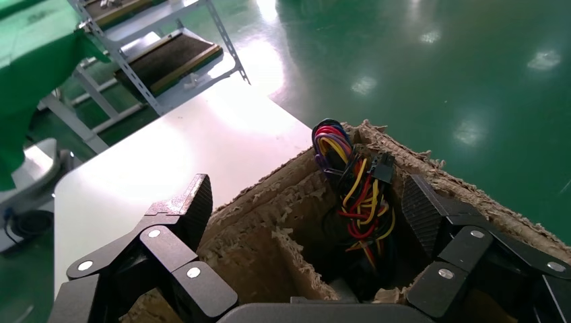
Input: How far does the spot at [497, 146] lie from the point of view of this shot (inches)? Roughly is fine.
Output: 49in
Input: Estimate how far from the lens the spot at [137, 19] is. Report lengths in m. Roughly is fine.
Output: 1.34m
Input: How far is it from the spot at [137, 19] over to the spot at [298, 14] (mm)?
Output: 1803mm
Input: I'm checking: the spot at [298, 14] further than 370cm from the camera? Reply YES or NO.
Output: NO
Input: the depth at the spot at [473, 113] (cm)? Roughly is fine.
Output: 140cm
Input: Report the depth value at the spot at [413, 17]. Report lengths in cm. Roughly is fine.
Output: 208cm
